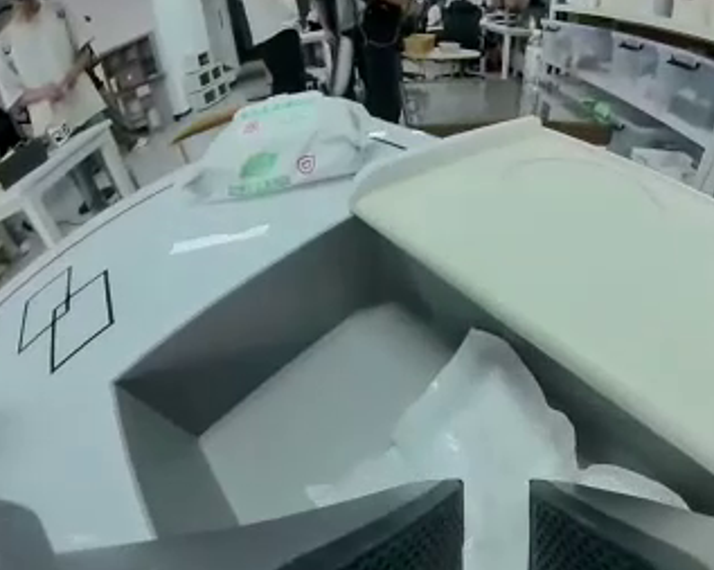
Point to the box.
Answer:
(179, 386)

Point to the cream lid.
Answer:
(679, 318)

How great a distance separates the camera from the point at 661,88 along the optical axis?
3.360 feet

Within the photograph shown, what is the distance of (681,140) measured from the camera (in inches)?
45.58

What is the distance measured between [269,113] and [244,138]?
0.037 metres

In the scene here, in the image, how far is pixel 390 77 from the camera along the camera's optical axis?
2.112 metres

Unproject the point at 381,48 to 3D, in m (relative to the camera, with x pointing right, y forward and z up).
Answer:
(0.054, 1.987, 1.476)

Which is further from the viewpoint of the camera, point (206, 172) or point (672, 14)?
point (672, 14)

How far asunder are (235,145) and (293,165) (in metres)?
0.070

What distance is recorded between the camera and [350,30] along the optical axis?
1.944m

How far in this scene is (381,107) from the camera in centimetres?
223.4

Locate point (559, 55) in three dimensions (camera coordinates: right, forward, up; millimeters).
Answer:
(1246, 1850, 1665)

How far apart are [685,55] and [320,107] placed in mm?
1556

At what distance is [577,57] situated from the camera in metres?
1.725

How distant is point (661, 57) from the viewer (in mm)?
954

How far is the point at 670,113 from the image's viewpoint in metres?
1.013

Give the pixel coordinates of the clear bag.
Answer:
(480, 399)

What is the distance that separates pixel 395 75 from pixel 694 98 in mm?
1759

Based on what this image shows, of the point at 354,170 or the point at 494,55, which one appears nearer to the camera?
the point at 354,170

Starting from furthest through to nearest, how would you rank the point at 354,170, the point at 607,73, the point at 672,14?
the point at 607,73 → the point at 672,14 → the point at 354,170
